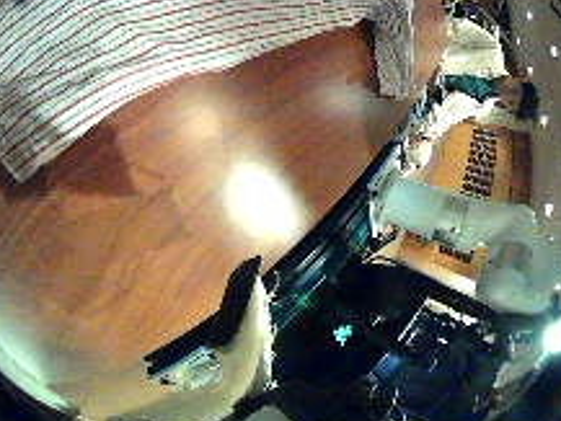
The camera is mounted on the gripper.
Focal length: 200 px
1. From where the camera is, is the spot at pixel 120,125 the more distant one compared to the spot at pixel 226,210?
(A) Yes (B) No
(B)
2. Need the farther of the spot at pixel 218,210 and the spot at pixel 407,182 from the camera.
(A) the spot at pixel 407,182 (B) the spot at pixel 218,210
(A)
3. Is it the spot at pixel 365,96 or the spot at pixel 138,166 that's farther from the camera?
(A) the spot at pixel 365,96 (B) the spot at pixel 138,166
(A)
4. Compute the norm of the vector from the spot at pixel 407,182 to the spot at pixel 138,166.
(A) 41.1 cm (B) 19.2 cm (C) 88.1 cm
(A)
5. Estimate the camera's range to the spot at pixel 370,241.
(A) 94.4 cm (B) 43.0 cm
(B)
